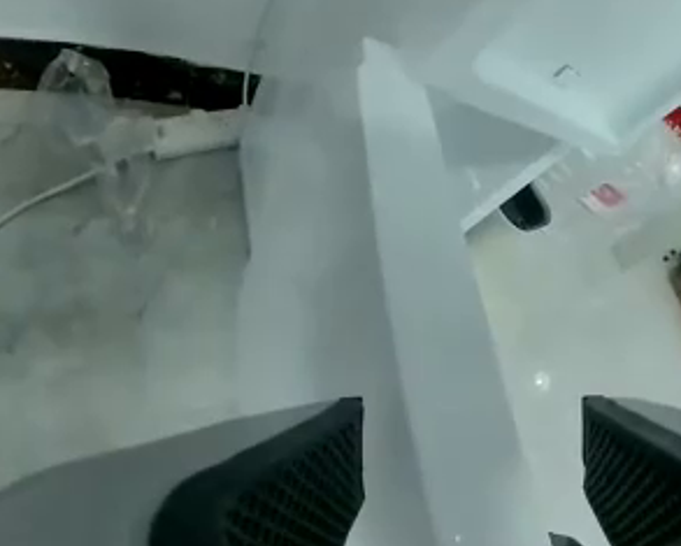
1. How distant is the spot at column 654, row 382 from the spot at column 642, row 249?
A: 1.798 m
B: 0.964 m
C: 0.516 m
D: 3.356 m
C
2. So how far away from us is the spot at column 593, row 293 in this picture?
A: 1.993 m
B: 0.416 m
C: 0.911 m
C
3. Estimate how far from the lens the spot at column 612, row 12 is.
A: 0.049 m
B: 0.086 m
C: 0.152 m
C
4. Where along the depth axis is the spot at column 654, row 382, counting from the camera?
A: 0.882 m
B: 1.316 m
A
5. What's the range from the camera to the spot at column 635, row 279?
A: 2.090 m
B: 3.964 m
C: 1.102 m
C
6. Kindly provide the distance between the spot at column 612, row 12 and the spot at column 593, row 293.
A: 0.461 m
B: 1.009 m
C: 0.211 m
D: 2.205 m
B
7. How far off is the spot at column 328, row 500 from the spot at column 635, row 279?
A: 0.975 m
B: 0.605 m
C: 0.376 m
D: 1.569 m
D
